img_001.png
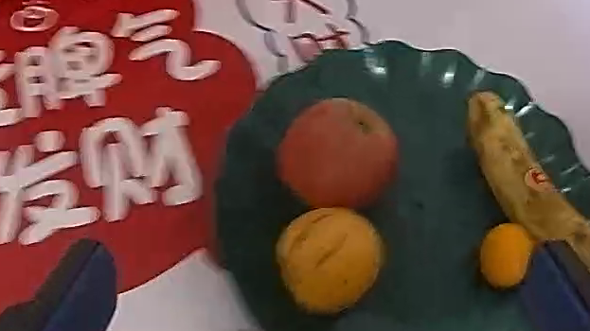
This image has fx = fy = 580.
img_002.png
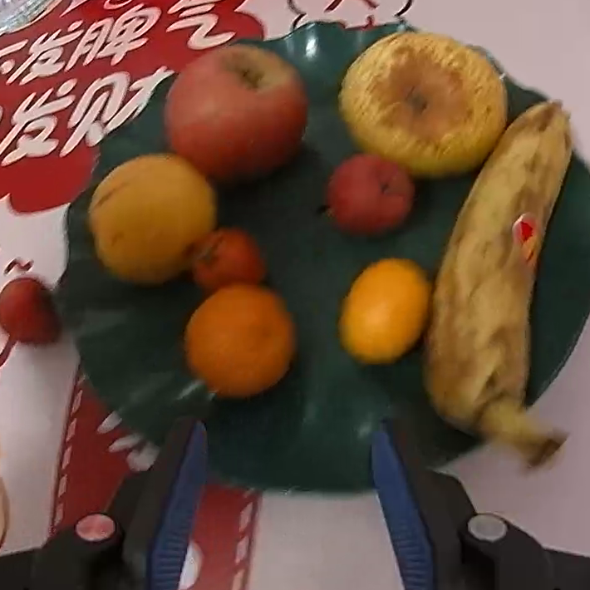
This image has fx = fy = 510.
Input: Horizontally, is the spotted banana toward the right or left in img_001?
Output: Right
